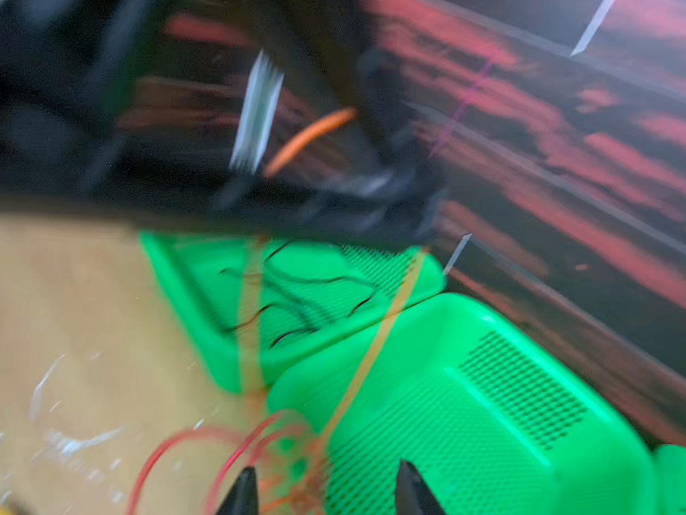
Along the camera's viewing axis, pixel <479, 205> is 52 cm out.
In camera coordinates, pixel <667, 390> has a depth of 44 cm.
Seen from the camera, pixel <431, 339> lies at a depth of 48 cm.
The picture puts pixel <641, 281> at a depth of 43 cm.
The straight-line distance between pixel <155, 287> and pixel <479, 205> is 44 cm.
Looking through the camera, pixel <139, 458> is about 29 cm away.
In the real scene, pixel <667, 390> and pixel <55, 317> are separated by 68 cm, point to point.
